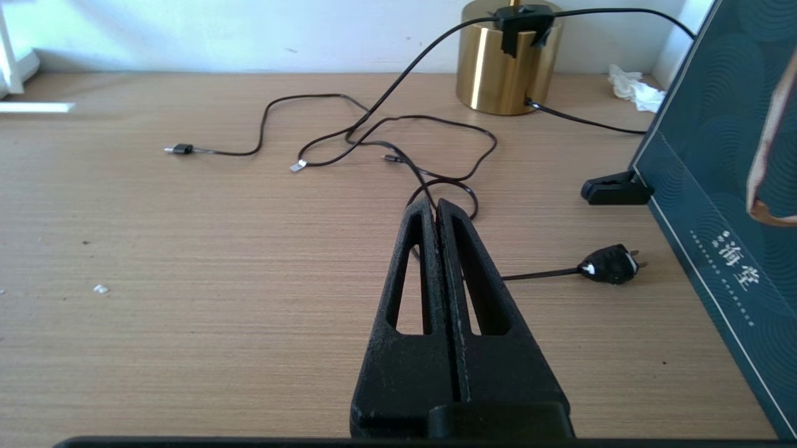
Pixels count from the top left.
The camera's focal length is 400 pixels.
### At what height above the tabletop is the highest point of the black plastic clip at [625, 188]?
0.020 m

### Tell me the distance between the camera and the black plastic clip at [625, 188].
0.398 m

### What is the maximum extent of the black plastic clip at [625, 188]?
0.072 m

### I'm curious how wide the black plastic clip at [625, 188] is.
0.031 m

